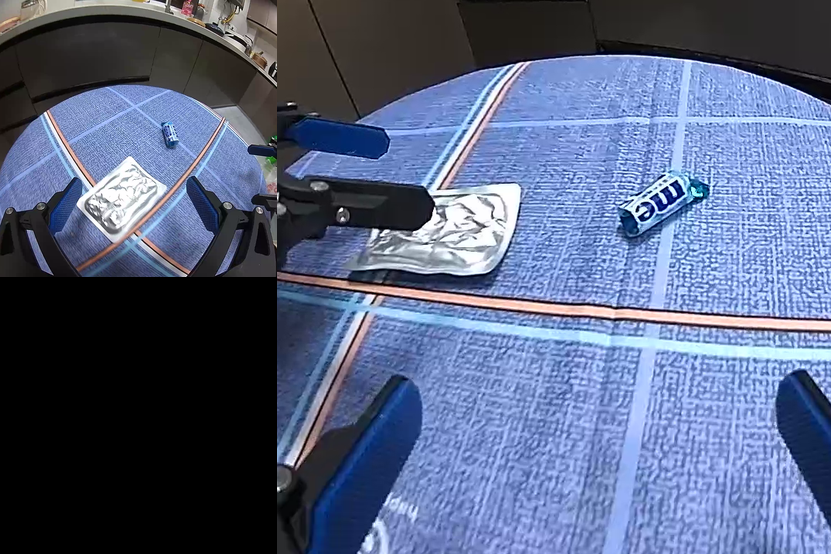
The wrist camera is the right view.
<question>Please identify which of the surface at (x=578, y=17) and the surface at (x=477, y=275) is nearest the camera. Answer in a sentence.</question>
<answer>Between the surface at (x=578, y=17) and the surface at (x=477, y=275), the lens is nearest to the surface at (x=477, y=275).</answer>
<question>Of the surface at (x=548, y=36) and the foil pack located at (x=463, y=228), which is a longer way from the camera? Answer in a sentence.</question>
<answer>Out of the surface at (x=548, y=36) and the foil pack located at (x=463, y=228), the one further from the camera is the surface at (x=548, y=36).</answer>
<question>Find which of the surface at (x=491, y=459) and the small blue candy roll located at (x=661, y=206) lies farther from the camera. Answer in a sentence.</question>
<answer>Between the surface at (x=491, y=459) and the small blue candy roll located at (x=661, y=206), the more distant from the lens is the small blue candy roll located at (x=661, y=206).</answer>
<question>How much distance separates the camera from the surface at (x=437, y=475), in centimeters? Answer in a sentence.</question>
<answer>As far as I can tell, the surface at (x=437, y=475) is 18 centimeters from the camera.</answer>
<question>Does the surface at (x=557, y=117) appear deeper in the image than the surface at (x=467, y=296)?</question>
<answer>yes</answer>
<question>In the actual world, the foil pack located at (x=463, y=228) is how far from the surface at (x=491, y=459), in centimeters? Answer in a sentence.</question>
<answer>The foil pack located at (x=463, y=228) and the surface at (x=491, y=459) sit about 13 centimeters from each other.</answer>
